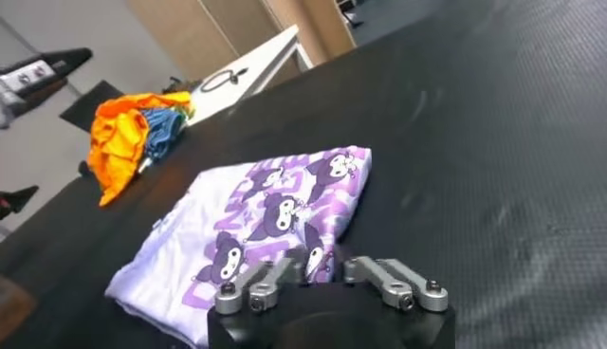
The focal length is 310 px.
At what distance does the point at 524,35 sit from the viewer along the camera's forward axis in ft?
0.960

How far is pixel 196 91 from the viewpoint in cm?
125.6

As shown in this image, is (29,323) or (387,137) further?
(29,323)

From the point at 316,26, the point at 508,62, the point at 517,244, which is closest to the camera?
the point at 517,244

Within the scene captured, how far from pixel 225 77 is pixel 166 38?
1638 mm

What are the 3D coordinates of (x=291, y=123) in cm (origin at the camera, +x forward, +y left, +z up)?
(45.9, 2.1, 8.2)

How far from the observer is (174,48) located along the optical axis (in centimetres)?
243.7

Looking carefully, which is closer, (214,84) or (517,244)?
(517,244)

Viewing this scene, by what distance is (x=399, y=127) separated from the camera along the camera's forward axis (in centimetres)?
30.3

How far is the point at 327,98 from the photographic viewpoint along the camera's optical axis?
0.453 m

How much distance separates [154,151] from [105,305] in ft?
1.557

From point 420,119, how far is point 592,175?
143 millimetres

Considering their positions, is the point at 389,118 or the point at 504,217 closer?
the point at 504,217

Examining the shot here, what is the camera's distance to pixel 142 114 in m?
0.798

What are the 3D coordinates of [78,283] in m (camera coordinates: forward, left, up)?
(0.509, 0.374, -0.170)

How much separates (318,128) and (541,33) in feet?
0.789

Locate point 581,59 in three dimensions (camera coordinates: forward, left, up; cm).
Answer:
(23.2, -20.7, 9.0)

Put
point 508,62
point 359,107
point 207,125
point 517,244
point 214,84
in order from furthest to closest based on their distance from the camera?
point 214,84, point 207,125, point 359,107, point 508,62, point 517,244

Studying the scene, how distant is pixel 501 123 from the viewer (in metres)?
0.233

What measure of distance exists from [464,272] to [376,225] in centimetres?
7.4

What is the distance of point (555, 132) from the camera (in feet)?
0.662

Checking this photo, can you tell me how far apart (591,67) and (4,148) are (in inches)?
121.32

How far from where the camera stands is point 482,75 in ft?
0.941
